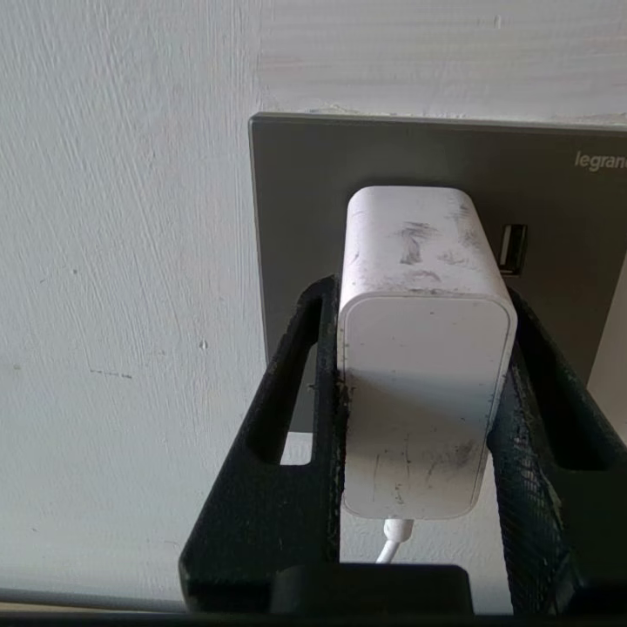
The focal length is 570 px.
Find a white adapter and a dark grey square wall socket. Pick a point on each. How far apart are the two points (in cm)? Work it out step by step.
White adapter: pixel (428, 312), depth ≈ 9.2 cm
Dark grey square wall socket: pixel (552, 179), depth ≈ 13.0 cm
Gap in the image plane ≈ 4.5 cm
Depth gap = 13.0 - 9.2 = 3.8 cm
Total distance = √(gap in the image plane² + depth gap²) = √(4.5² + 3.8²) = 5.9 cm
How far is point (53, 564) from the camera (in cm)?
22.2
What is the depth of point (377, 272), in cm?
9.6
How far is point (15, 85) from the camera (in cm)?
13.4
